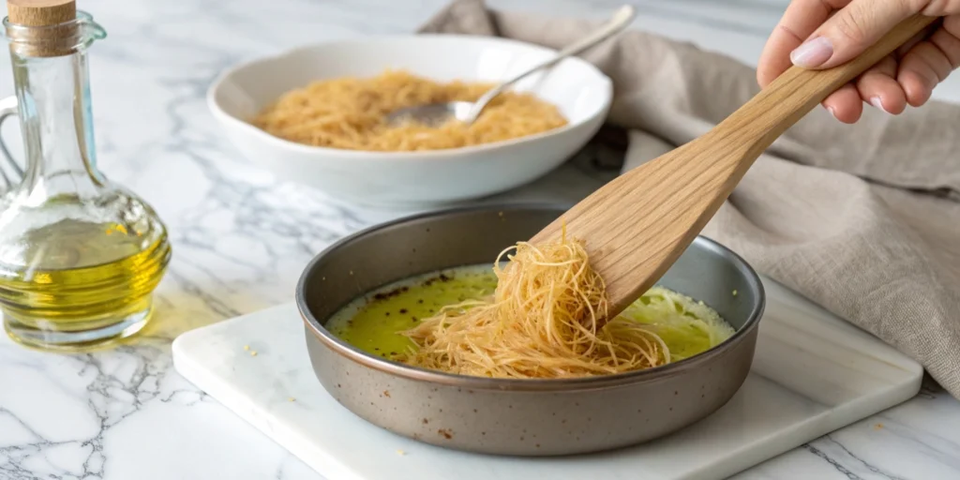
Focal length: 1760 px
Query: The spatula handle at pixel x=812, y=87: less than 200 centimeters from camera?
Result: Yes
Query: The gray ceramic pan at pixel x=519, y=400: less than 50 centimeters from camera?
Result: No
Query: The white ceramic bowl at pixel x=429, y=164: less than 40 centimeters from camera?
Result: No
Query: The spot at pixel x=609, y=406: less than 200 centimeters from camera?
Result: Yes
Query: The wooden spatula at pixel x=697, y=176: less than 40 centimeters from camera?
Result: No
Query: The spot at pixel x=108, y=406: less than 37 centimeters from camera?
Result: No
